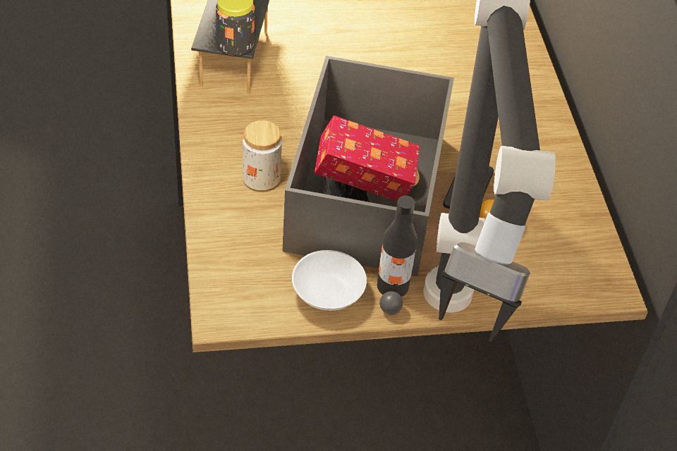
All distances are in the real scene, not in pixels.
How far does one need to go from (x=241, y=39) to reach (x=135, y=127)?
4.514 ft

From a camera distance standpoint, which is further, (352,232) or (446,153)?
(446,153)

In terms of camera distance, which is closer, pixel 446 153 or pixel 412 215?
pixel 412 215

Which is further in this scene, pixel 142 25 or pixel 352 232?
pixel 142 25

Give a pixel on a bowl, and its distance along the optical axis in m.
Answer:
(328,280), 2.141 m

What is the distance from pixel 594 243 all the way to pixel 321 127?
1.981ft

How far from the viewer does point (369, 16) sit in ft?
8.77

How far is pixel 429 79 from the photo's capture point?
2298 mm

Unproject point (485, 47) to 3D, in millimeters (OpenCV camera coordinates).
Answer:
(229, -277, 1796)

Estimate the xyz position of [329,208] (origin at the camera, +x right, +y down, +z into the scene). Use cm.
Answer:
(-1.6, -3.0, 207.6)

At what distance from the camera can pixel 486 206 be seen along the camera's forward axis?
221.9 centimetres

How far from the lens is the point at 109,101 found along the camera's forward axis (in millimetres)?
3697

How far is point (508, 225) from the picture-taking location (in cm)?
163.3

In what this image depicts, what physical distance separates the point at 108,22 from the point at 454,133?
1.91 m

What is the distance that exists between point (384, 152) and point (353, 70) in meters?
0.29

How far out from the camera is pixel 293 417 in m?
2.97

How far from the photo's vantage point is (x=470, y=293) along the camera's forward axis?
6.914 feet

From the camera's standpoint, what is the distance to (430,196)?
207.3 cm

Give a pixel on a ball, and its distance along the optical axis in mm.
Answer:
[391, 303], 2075 mm
